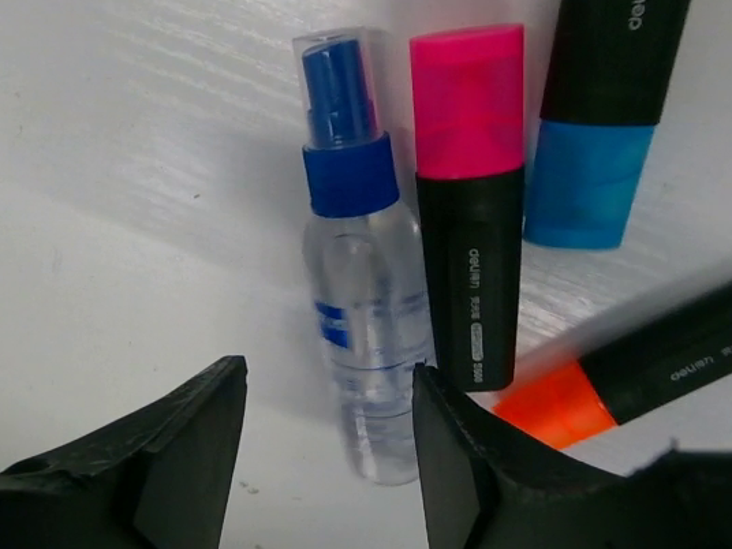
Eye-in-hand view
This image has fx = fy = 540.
Along the tool's pointing axis, how far past the tip is the blue cap at (587, 168)? Give it in meters. Number only. -> 0.028
How big is the sideways gap from the hand to the pink-capped marker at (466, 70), and which way? Give it in meters. Number only. Use signs: + is right. -> 0.033
How far ahead of the fingertips is the pink-capped marker, measured along the gripper's pointing direction? Give it in meters. Number only. -> 0.038
